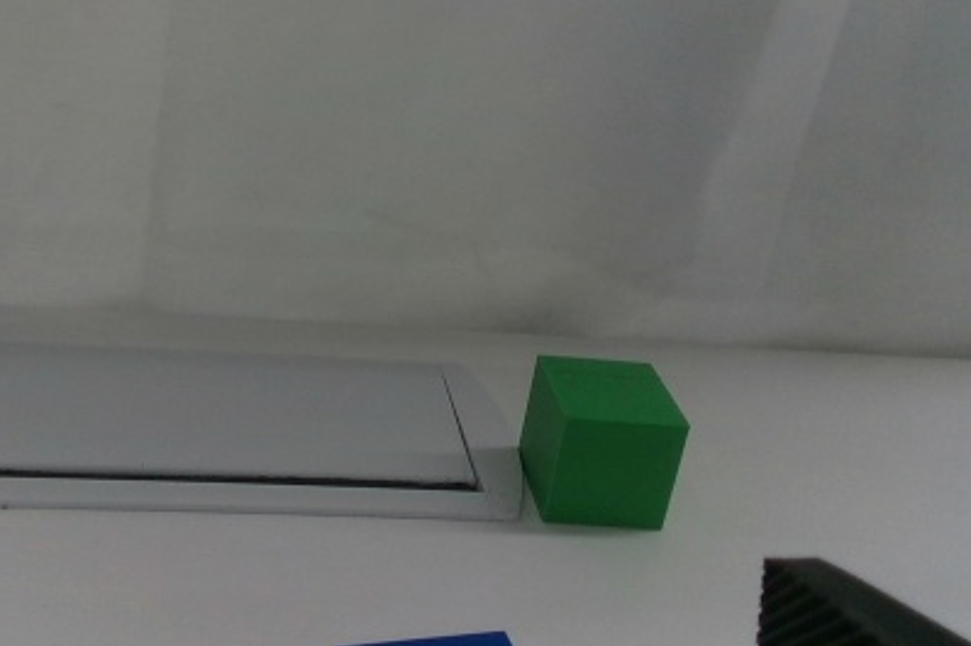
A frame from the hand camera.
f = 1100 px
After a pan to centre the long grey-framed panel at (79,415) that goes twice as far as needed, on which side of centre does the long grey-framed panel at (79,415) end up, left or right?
right
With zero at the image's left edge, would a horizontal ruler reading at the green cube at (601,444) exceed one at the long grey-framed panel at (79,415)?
yes
